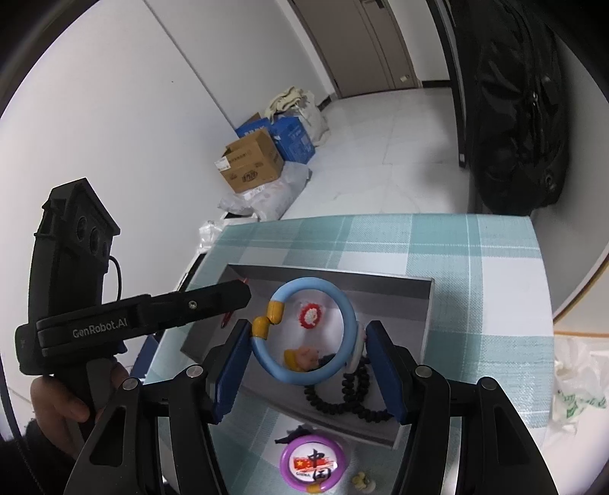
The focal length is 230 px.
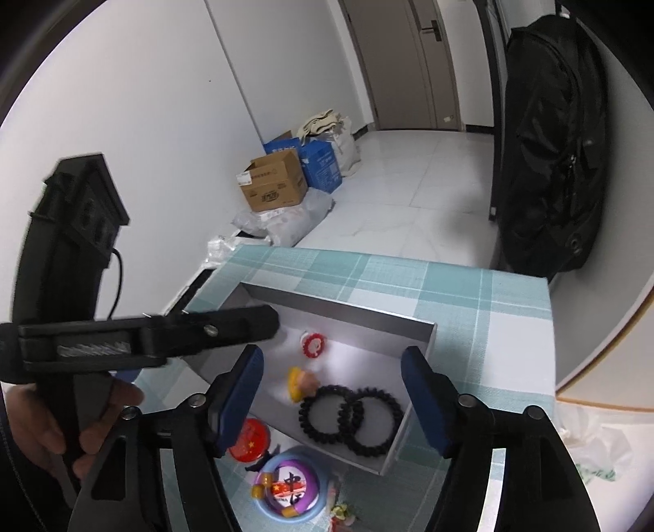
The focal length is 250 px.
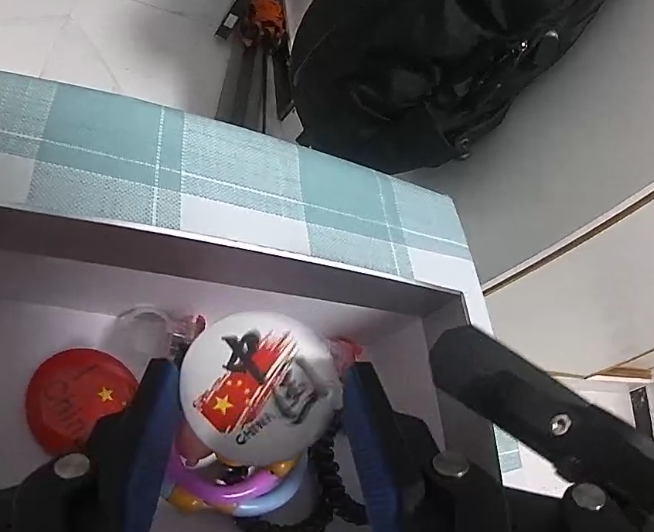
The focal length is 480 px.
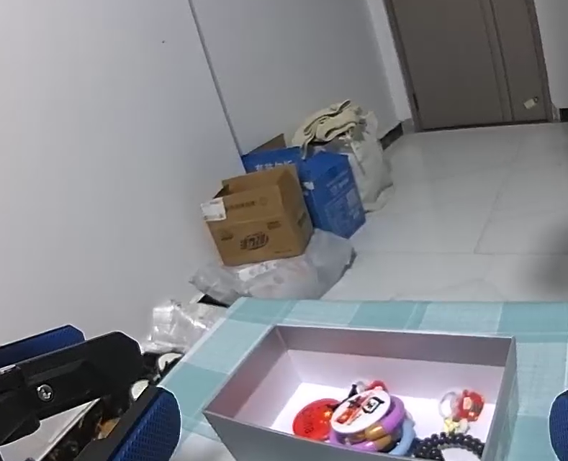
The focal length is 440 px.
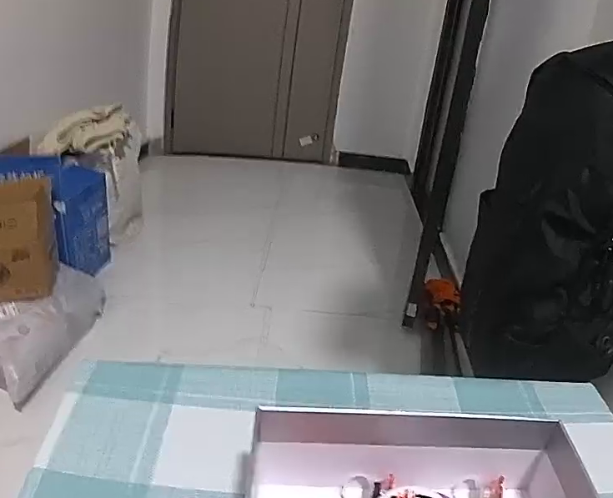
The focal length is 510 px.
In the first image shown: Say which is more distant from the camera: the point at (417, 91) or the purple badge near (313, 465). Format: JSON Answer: {"estimate": "point at (417, 91)"}
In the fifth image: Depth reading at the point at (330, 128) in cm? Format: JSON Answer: {"estimate_cm": 252.1}
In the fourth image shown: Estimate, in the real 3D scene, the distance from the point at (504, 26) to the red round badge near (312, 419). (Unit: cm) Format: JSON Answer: {"estimate_cm": 240.4}
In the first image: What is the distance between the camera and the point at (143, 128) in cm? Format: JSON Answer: {"estimate_cm": 70.7}
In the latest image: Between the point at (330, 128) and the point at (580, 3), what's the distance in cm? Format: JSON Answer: {"estimate_cm": 179.0}
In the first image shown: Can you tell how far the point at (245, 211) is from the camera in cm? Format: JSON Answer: {"estimate_cm": 109.0}
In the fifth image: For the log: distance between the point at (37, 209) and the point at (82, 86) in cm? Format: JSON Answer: {"estimate_cm": 96.6}
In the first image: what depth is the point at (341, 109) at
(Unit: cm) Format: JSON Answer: {"estimate_cm": 176.0}
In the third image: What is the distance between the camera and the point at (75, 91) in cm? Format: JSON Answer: {"estimate_cm": 20.3}
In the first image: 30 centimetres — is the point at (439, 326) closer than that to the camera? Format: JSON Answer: {"estimate": true}
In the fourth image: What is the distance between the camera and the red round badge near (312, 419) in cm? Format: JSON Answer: {"estimate_cm": 30.4}
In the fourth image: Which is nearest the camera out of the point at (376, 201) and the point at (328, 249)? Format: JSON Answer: {"estimate": "point at (328, 249)"}
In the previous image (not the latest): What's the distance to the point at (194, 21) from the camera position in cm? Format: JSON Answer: {"estimate_cm": 136.0}
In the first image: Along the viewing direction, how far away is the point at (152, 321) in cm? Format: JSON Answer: {"estimate_cm": 8.7}
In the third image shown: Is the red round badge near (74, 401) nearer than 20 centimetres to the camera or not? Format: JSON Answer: {"estimate": true}
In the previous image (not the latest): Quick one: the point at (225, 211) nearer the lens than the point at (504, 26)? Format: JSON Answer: {"estimate": true}
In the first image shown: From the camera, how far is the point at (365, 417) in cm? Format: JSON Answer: {"estimate_cm": 13.4}
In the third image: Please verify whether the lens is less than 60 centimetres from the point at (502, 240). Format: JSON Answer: {"estimate": true}
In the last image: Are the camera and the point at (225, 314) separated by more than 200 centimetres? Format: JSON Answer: {"estimate": false}
